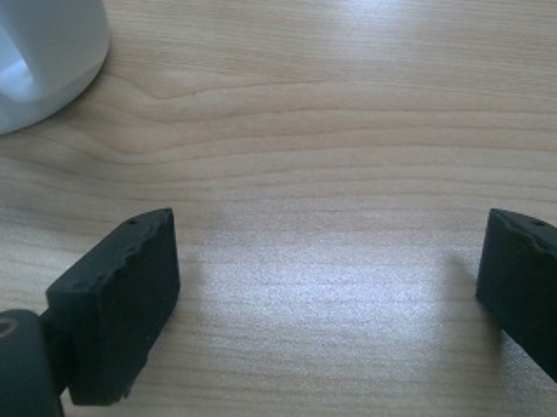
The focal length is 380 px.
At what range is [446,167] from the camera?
120 millimetres

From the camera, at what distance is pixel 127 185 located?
0.399 feet

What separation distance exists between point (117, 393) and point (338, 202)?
0.076 m

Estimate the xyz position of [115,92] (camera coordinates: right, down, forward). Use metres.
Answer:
(-0.059, -0.042, 0.140)

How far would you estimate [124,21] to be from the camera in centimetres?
15.9

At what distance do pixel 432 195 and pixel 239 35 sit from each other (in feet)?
0.323

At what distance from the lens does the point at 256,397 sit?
0.092 metres

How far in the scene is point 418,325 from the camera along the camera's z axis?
0.098m

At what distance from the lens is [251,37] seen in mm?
152

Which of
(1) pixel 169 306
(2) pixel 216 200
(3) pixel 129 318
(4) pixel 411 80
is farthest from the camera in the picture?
(4) pixel 411 80

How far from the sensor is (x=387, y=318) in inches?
3.90

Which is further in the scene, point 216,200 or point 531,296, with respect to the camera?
point 216,200

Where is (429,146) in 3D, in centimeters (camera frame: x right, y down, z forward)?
(5.0, -2.1, 12.4)

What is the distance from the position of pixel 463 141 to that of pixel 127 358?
0.117 metres

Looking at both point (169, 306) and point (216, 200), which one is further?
point (216, 200)

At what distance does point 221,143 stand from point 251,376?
0.073 meters

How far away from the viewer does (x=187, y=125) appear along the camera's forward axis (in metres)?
0.132

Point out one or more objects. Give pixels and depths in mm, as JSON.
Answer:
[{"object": "mug", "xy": [6, 59], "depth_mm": 108}]
